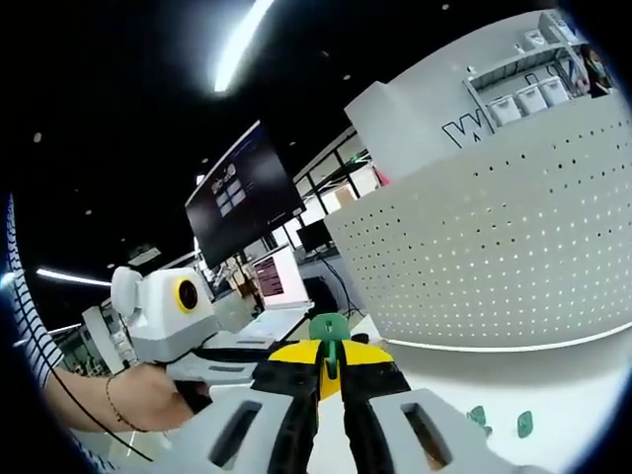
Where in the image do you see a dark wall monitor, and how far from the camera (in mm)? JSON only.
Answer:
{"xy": [241, 208], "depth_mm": 696}

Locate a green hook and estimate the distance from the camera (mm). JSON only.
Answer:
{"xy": [329, 331], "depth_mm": 121}

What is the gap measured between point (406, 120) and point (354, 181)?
1927 millimetres

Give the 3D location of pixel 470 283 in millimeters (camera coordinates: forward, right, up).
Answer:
(284, 234, -68)

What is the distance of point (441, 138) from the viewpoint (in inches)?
83.39

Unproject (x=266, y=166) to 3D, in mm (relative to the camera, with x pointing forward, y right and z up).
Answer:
(610, -198, 242)

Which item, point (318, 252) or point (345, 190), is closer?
point (318, 252)

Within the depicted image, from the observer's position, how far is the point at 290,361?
0.077 meters

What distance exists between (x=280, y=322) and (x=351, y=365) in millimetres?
722

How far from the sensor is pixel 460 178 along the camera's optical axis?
0.238 meters

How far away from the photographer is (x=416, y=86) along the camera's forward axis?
6.498 feet

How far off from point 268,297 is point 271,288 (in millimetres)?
63

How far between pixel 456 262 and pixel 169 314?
36.7cm

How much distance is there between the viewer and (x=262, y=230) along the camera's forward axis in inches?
27.12

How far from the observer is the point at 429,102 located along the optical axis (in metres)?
1.991

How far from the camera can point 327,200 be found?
15.902 feet

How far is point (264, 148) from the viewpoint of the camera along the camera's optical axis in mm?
596

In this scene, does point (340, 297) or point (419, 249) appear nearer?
point (419, 249)

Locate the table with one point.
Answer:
(553, 384)

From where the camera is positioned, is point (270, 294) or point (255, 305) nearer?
point (270, 294)
